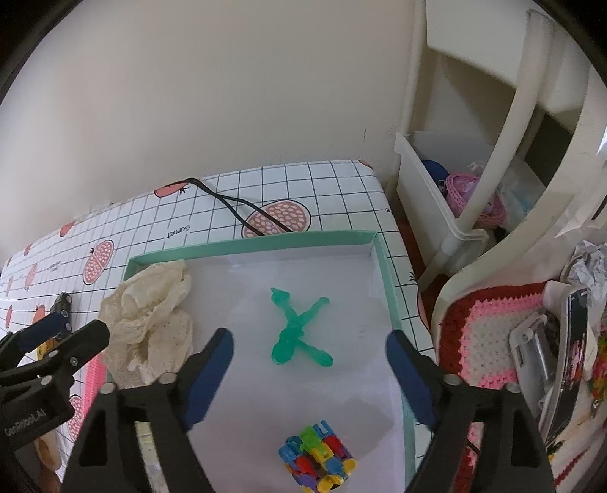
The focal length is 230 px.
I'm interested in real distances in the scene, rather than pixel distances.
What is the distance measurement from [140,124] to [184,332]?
32.6cm

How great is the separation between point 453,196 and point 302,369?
0.925ft

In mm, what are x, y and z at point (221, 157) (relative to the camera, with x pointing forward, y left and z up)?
(339, 140, 178)

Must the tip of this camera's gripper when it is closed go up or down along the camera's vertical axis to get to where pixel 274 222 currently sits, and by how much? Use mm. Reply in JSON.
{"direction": "up", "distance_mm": 79}

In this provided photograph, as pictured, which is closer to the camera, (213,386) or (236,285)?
(213,386)

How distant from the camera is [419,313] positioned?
6.90 inches

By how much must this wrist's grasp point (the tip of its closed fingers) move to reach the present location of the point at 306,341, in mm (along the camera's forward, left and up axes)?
(34, 0, -19)

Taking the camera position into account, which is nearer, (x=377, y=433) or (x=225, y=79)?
(x=377, y=433)

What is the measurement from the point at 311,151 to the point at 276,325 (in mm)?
292

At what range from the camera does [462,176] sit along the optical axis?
28.4cm

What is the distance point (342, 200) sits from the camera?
24.4 cm

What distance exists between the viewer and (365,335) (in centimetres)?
16.2

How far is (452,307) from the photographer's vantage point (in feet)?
0.502

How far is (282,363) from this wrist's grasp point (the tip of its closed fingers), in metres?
0.047

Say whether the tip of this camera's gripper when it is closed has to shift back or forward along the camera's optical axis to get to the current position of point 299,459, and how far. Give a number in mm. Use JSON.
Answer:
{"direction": "back", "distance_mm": 32}

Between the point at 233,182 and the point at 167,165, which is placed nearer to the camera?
the point at 233,182

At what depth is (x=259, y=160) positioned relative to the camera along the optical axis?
0.352m

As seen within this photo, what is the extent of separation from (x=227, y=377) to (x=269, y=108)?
1.101 feet

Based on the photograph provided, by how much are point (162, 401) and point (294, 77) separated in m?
0.352

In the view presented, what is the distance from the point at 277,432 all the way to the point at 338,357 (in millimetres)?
72

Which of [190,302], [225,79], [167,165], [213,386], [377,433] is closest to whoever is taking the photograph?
[213,386]

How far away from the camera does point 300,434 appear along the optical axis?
0.426ft

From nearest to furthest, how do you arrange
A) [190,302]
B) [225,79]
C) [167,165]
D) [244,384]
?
[244,384]
[190,302]
[225,79]
[167,165]

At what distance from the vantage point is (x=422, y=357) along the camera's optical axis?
0.258ft

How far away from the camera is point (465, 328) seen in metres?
0.156

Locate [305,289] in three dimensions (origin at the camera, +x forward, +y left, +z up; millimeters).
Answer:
(184, 0, -19)

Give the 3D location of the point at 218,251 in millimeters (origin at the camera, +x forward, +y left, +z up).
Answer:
(191, 75, 12)
